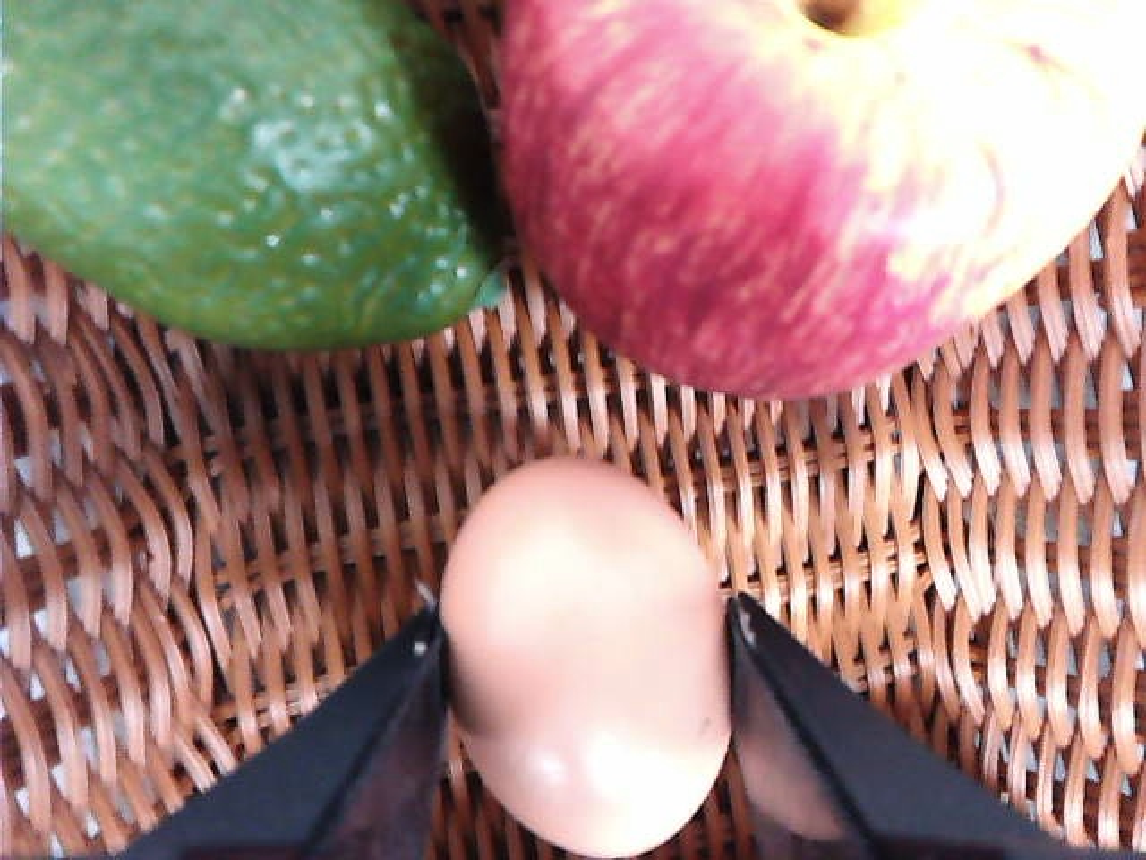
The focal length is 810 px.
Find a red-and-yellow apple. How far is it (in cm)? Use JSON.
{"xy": [770, 197], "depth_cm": 6.9}
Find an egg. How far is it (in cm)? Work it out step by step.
Pixel: (582, 608)
Edge pixels: (449, 672), (725, 642)
Span in pixels = √((725 − 449)² + (672 − 642)²) = 278 px
Real span ≈ 3.8 cm
Depth = focal length × real span ÷ span in pixels = 810 × 3.8 ÷ 278 = 11.1 cm
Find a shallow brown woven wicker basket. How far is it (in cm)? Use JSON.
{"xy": [224, 518], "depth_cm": 13.7}
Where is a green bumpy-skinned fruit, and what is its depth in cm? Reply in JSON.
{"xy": [264, 171], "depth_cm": 8.6}
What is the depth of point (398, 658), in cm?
10.4
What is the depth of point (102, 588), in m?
0.125
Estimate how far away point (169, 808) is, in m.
0.130
